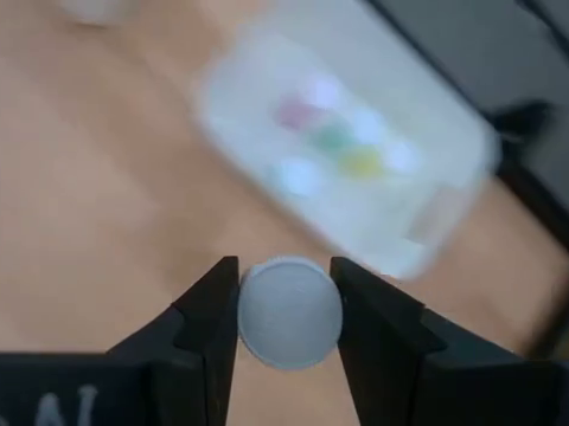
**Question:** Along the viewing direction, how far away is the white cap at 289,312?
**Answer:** Approximately 9.3 cm.

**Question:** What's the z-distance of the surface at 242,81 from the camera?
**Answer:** Approximately 32.0 cm.

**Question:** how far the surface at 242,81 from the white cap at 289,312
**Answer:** Approximately 26.6 cm.

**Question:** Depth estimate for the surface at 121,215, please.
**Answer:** Approximately 28.8 cm.

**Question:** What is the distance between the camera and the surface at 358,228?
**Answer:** Approximately 35.3 cm.

